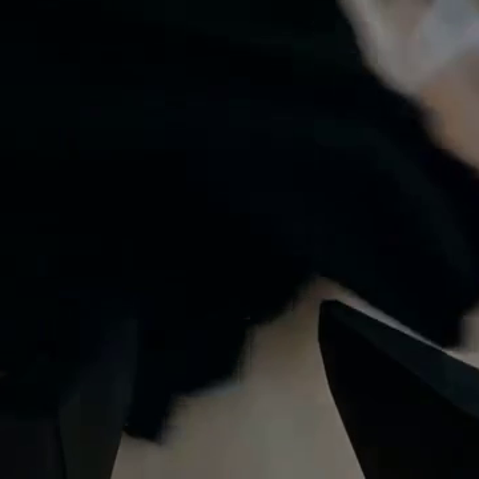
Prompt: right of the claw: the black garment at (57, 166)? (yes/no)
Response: no

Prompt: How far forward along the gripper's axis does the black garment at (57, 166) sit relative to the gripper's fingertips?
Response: 2.0 in

